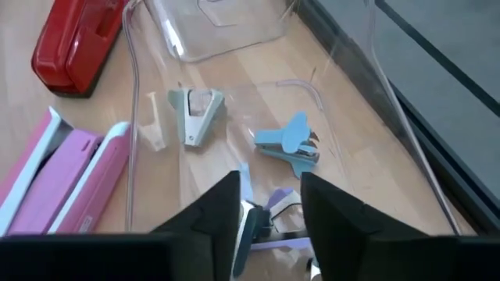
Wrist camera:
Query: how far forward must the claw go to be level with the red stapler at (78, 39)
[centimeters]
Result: Still 15.9 centimeters.
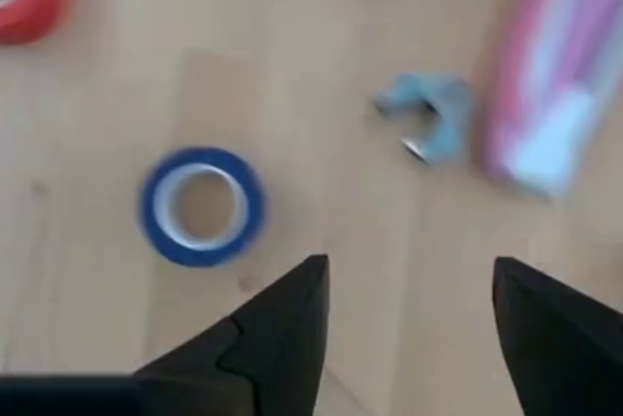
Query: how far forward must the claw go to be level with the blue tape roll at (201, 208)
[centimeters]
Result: Still 15.4 centimeters.
